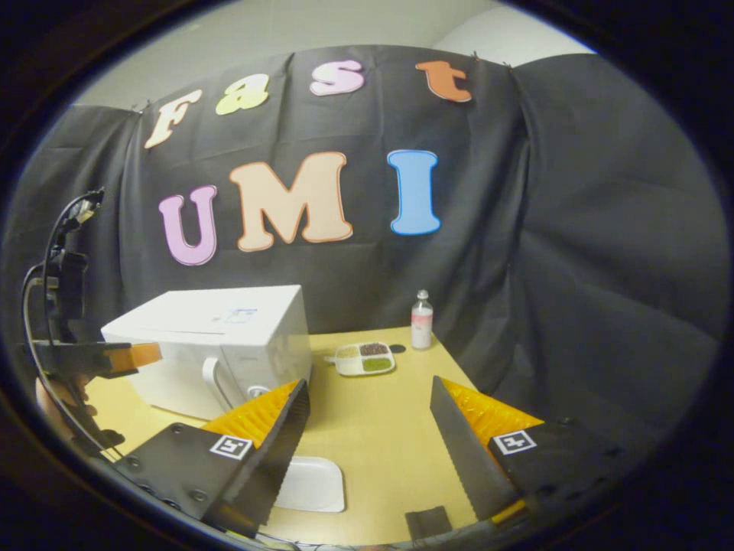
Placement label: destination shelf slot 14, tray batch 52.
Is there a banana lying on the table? No, there is no banana on the table.
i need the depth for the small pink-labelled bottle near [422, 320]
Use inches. About 24.7 in
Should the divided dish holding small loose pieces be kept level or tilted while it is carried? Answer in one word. Level
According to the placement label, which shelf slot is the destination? Shelf slot 14
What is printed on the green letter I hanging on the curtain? The letter I is blue, not green, and it has no visible print on it.
